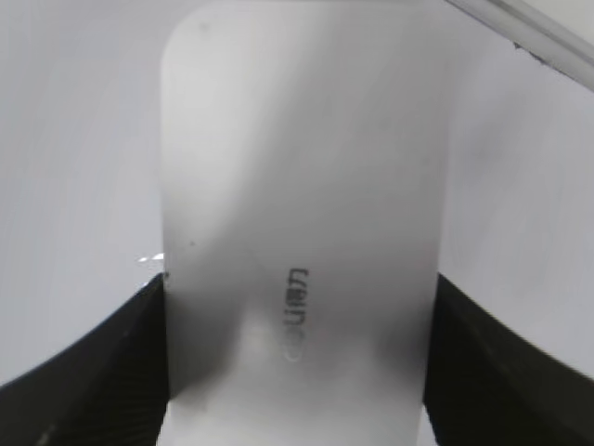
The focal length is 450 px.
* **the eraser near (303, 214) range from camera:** 0.10 m
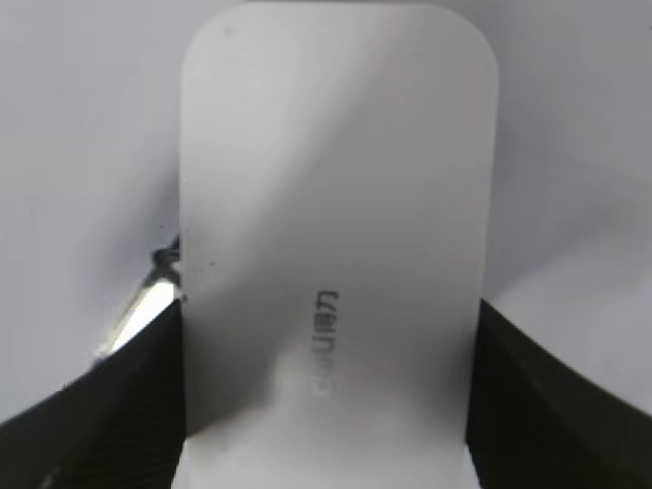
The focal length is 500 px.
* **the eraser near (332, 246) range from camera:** 0.10 m
